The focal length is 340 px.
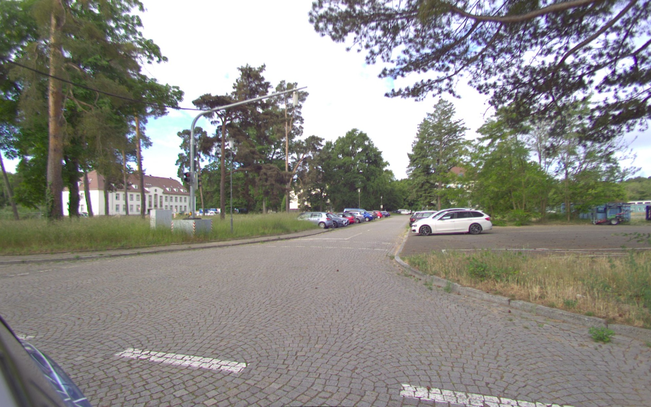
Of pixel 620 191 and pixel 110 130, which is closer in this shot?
pixel 110 130

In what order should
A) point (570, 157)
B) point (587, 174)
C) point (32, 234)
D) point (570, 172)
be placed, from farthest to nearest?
point (570, 172)
point (570, 157)
point (587, 174)
point (32, 234)

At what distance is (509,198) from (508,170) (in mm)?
3490

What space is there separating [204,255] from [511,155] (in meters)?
23.8

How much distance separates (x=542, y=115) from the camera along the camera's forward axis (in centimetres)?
1318

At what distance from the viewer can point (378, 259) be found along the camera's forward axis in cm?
1105

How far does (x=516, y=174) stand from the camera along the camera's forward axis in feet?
85.3

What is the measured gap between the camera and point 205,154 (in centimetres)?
3533

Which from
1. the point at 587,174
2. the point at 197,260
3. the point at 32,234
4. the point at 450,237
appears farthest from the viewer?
the point at 587,174

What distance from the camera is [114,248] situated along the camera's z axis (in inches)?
554

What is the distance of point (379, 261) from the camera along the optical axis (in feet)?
34.7

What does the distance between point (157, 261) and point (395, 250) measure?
8.97m

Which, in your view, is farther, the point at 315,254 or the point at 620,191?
the point at 620,191

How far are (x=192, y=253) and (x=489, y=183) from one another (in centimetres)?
2699

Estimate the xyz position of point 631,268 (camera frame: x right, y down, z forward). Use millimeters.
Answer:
(6286, 1293, 6828)

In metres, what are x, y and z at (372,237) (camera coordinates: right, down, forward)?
(3.20, 2.10, 20.60)

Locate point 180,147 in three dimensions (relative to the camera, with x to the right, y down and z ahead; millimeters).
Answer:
(-32677, -12595, 79005)

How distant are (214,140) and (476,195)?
25.2 m

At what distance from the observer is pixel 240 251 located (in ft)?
45.7

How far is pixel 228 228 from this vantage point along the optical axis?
1864 cm

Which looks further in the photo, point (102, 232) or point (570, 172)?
point (570, 172)

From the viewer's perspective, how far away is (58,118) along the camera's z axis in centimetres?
1659

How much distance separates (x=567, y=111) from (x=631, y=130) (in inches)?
94.9
